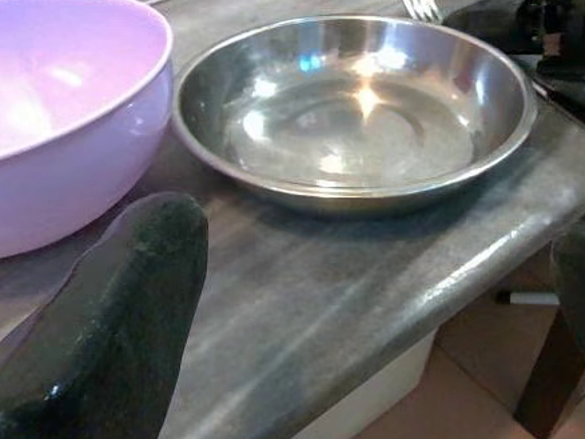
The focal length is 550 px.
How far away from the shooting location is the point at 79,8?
241mm

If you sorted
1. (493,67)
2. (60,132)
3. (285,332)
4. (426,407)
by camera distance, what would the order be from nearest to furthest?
(60,132) → (285,332) → (493,67) → (426,407)

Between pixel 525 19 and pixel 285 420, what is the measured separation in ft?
0.745

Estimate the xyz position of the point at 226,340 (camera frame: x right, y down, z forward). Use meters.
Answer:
(-0.021, 0.039, 0.178)

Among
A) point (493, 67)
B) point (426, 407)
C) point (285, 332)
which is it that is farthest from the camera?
point (426, 407)

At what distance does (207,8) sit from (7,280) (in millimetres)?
262

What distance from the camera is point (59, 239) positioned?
0.651 feet

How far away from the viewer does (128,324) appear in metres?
0.067

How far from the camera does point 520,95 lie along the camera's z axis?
22.7 cm

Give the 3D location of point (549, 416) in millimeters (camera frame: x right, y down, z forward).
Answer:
(389, 300, 793)

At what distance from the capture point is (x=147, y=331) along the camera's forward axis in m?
0.074

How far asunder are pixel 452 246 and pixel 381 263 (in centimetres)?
2.9

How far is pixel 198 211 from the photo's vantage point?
3.81 inches

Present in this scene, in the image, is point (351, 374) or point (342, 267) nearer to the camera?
point (351, 374)

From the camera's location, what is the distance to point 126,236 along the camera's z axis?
0.079 meters

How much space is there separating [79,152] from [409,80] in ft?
0.572

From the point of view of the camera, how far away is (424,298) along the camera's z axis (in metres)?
0.187

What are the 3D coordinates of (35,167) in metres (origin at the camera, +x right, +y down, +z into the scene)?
(-0.072, -0.015, 0.158)

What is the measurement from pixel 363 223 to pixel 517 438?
2.596 ft

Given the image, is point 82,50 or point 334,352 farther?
point 82,50

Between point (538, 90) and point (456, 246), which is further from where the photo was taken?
point (538, 90)

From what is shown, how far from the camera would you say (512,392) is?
89.7cm

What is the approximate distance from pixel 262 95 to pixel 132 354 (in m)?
0.216
